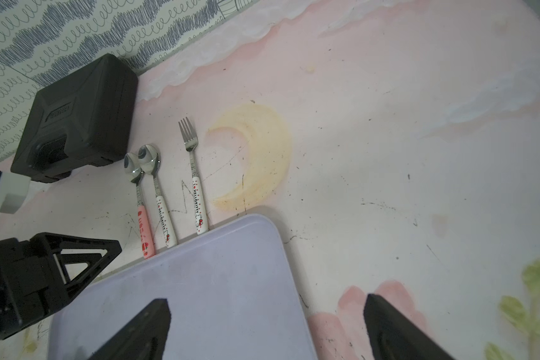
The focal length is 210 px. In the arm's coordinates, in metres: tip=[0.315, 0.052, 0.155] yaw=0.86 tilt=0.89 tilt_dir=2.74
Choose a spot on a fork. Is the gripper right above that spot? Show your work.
Fork: at (189, 135)
Where the gripper would land: (313, 291)
Error right in the image ≈ -0.183 m
Error up in the image ≈ 0.212 m
Image right, in the arm's axes = (cos(yaw), sin(yaw)) = (cos(0.86), sin(0.86)) = (0.652, 0.758)
Image up, in the arm's axes = (-sin(yaw), cos(yaw)) = (-0.758, 0.652)
Move = error right * image right + error up * image up = -0.183 * (0.652, 0.758) + 0.212 * (-0.758, 0.652) = (-0.280, 0.000) m
New position = tip + move = (0.315, 0.052) + (-0.280, 0.000) = (0.035, 0.052) m
Distance to move = sqrt((-0.280)^2 + 0.000^2) = 0.280 m
Lined up (within 0.02 m)? 0.280 >= 0.02, so no
